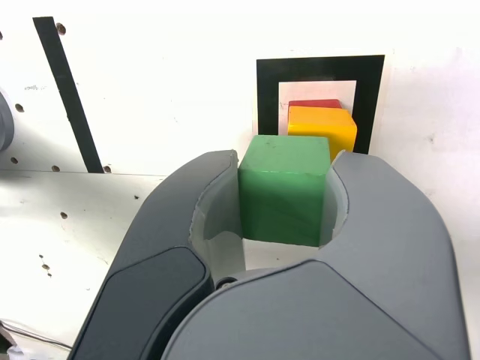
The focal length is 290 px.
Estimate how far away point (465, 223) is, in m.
0.28
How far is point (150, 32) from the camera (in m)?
0.24
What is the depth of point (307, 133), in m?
0.18
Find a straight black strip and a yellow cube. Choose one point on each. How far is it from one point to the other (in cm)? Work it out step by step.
Straight black strip: at (46, 28), depth ≈ 25.0 cm
Yellow cube: at (334, 124), depth ≈ 17.6 cm
Offset in the image plane ≈ 24.4 cm
Depth offset = 25.0 - 17.6 = 7.4 cm
Total distance = √(offset in the image plane² + depth offset²) = √(24.4² + 7.4²) = 25.5 cm
